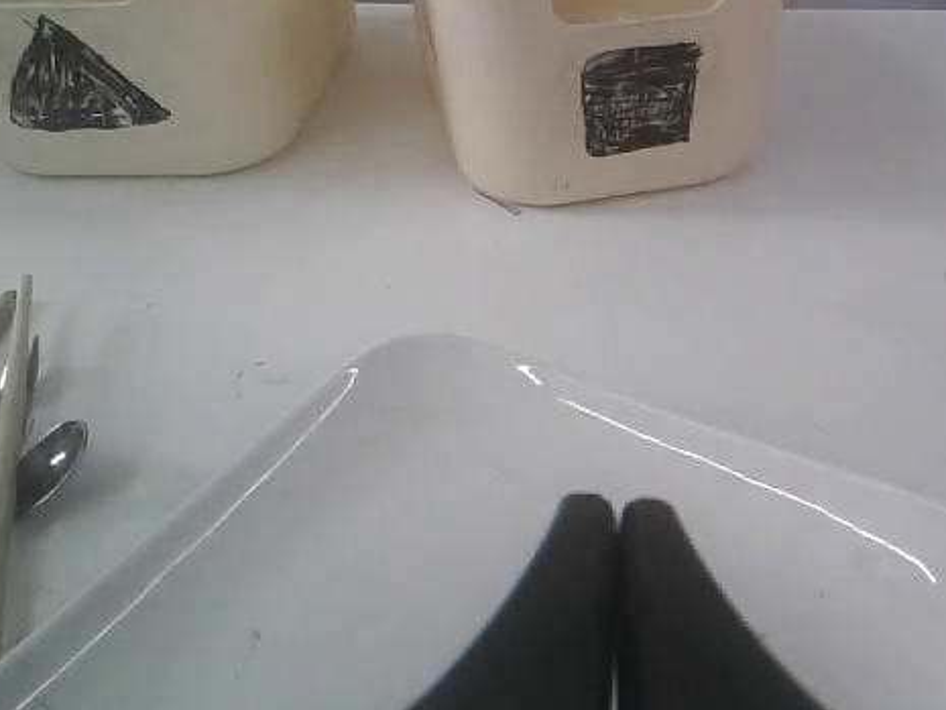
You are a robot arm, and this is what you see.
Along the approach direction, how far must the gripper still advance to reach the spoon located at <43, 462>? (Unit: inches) ~8.6 in
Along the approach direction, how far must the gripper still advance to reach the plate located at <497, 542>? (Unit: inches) ~7.3 in
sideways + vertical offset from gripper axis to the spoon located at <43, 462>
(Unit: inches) Left by 8.0 in; down by 4.2 in
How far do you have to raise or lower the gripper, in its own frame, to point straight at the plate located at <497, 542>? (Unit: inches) Down by 4.8 in
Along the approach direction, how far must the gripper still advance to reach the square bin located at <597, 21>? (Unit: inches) ~15.0 in
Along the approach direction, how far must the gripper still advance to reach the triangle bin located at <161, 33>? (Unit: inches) ~15.0 in
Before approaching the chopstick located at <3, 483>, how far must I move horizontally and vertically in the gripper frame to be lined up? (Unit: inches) Left by 8.4 in; down by 4.3 in
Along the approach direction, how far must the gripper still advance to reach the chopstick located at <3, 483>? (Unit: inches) ~8.2 in
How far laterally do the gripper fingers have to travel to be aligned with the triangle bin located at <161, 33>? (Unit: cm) Left by 20.7 cm
